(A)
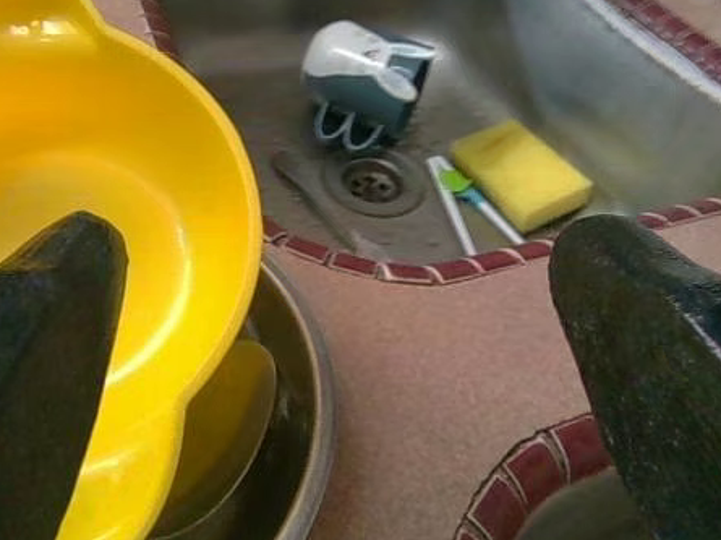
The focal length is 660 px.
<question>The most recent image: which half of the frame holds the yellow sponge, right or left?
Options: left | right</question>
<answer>right</answer>
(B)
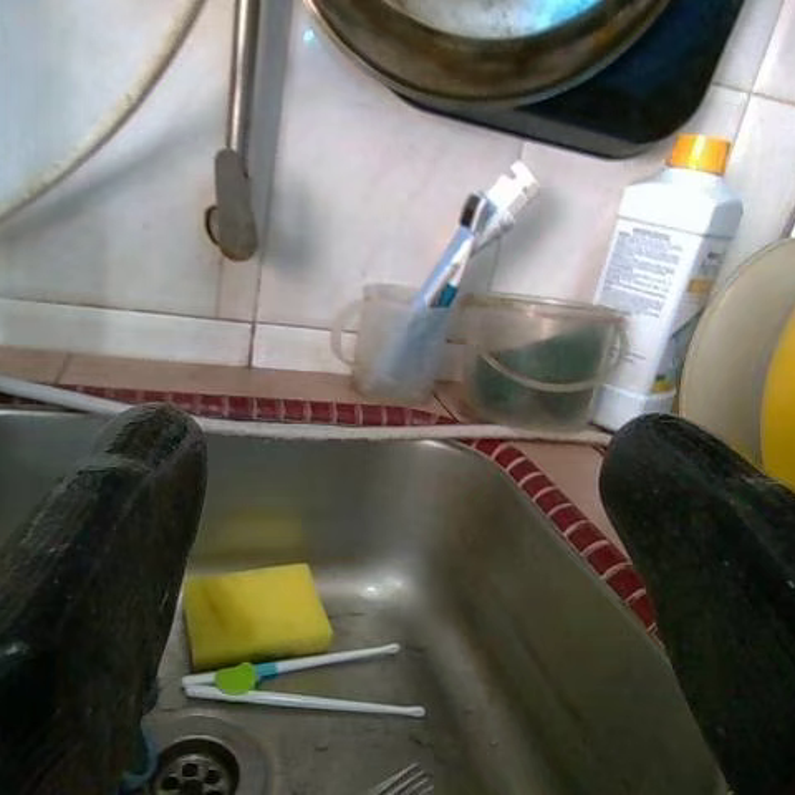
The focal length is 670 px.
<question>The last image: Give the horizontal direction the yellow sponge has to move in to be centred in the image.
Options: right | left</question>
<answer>right</answer>
